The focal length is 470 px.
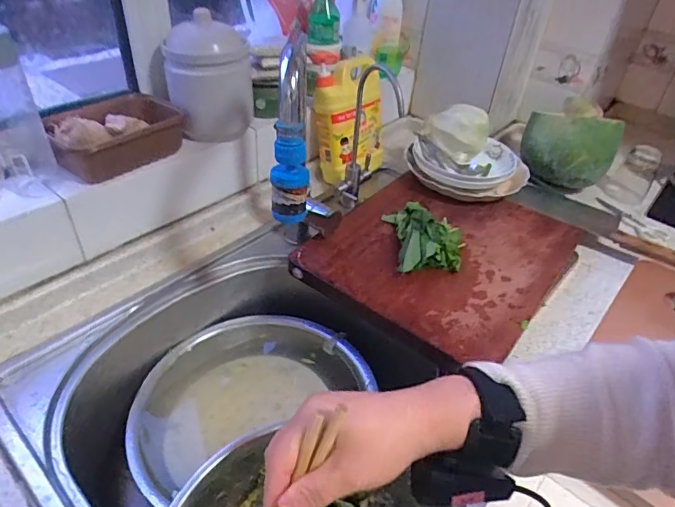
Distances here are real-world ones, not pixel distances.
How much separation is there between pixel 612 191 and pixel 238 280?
0.846 metres

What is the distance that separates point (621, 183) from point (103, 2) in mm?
1050

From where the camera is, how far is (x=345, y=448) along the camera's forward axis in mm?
290

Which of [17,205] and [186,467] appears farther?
[186,467]

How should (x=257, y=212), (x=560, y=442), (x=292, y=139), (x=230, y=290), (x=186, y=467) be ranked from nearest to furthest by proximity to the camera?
(x=560, y=442) < (x=292, y=139) < (x=186, y=467) < (x=230, y=290) < (x=257, y=212)

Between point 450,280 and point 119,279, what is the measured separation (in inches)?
19.49

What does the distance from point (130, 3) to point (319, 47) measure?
0.309 m

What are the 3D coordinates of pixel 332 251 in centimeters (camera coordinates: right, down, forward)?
(-0.8, -0.3, 74.2)

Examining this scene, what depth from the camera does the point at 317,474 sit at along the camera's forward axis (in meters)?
0.289

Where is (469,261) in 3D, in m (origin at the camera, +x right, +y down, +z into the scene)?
(0.209, 0.012, 0.752)

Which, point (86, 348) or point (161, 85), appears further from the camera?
point (161, 85)

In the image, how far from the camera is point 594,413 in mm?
301

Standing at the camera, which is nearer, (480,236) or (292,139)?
(292,139)

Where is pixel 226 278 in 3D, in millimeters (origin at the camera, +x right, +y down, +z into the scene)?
(-178, 41, 759)

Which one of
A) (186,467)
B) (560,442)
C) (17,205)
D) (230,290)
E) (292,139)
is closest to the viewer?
(560,442)

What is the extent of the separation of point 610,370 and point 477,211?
569 mm

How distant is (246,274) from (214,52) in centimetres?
33.7

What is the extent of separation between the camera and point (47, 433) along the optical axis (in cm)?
52.5

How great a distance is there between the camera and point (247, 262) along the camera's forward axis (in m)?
0.780

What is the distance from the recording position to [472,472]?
327 millimetres

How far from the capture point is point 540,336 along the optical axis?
690 mm

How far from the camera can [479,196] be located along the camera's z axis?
0.873 metres

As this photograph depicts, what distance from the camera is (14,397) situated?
54.8 cm
